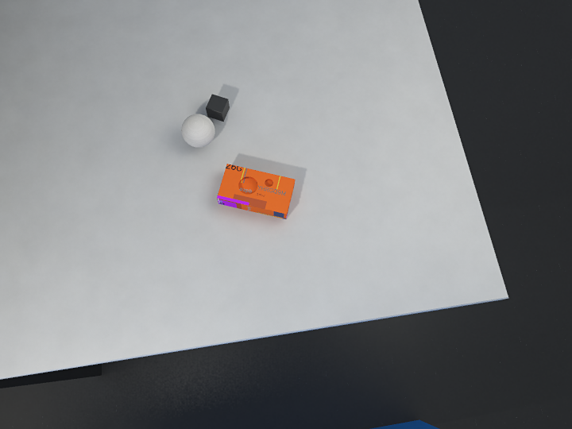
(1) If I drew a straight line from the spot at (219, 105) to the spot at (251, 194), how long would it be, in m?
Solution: around 0.175 m
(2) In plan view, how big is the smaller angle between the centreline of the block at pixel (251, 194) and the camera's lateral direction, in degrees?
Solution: around 13°
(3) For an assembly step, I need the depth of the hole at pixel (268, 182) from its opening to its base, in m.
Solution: around 0.006 m
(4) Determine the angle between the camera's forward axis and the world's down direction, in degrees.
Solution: around 18°
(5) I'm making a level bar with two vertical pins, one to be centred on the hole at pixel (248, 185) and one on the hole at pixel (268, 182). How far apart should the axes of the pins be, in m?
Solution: around 0.035 m
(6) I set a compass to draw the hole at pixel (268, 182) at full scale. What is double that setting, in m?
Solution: around 0.014 m
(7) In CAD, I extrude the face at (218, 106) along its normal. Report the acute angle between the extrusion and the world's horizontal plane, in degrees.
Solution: around 89°
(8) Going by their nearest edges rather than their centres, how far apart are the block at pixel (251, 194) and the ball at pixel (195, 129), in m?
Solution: around 0.052 m
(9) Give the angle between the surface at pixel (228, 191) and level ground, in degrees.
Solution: around 0°
